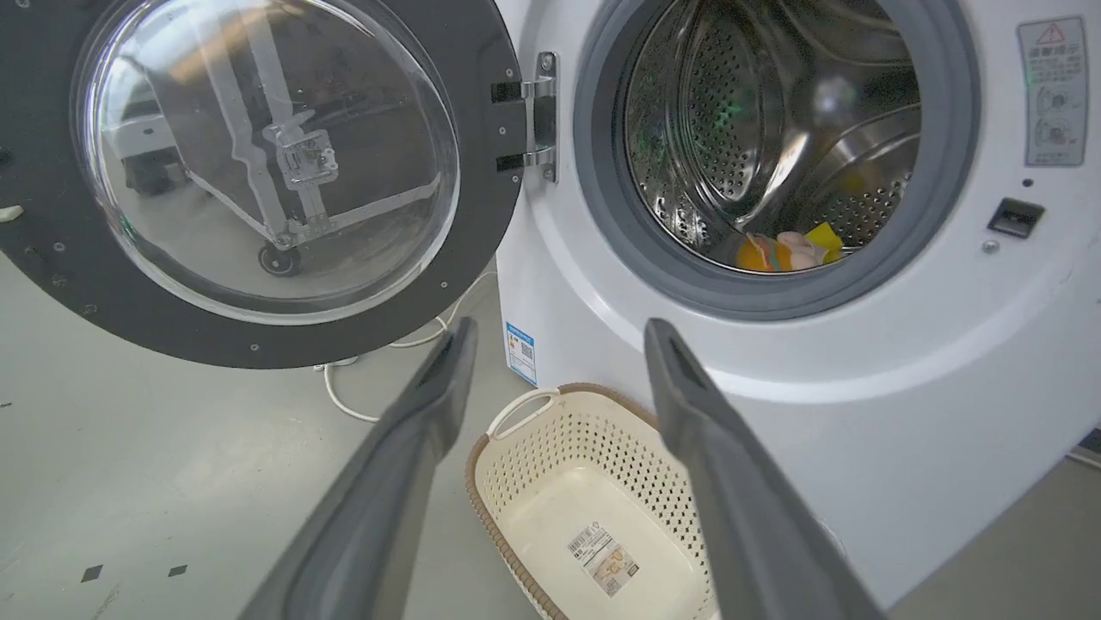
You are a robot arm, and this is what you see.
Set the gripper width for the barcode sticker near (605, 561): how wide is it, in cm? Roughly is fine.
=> 5 centimetres.
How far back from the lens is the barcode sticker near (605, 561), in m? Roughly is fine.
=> 0.54 metres.
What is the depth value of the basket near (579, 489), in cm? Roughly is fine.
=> 62 centimetres.
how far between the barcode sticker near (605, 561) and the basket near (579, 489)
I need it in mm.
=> 104 millimetres.
